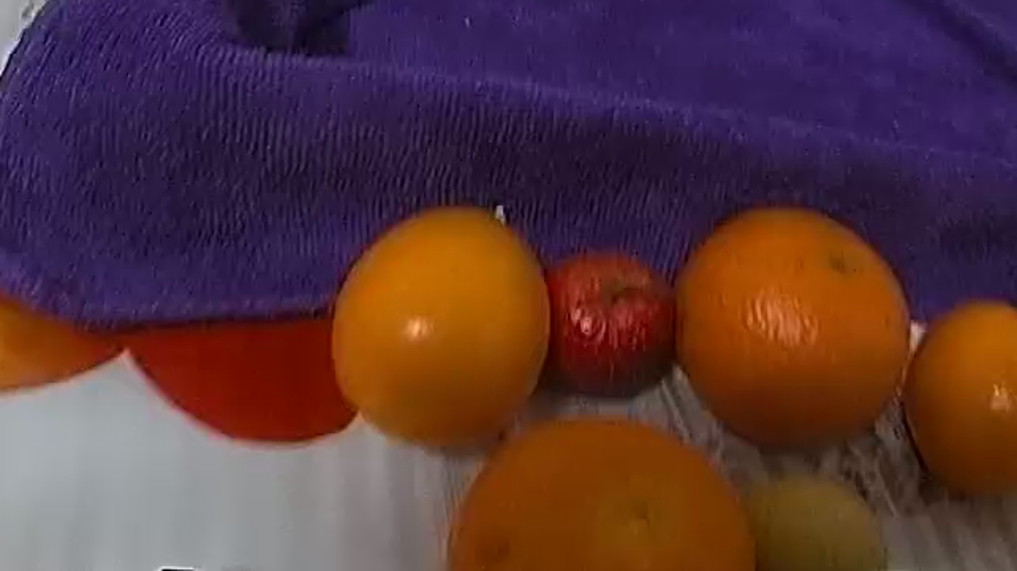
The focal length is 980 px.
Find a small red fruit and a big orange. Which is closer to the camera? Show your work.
Small red fruit: at (611, 325), depth ~ 15.3 cm
Big orange: at (603, 570), depth ~ 11.0 cm
Depths: 11.0 < 15.3
Closer to the camera: big orange
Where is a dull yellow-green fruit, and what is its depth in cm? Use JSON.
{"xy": [813, 554], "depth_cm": 13.1}
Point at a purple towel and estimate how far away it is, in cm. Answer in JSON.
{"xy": [631, 24], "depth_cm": 23.1}
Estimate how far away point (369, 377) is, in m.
0.133
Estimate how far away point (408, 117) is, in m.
0.143
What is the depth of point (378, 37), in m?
0.205
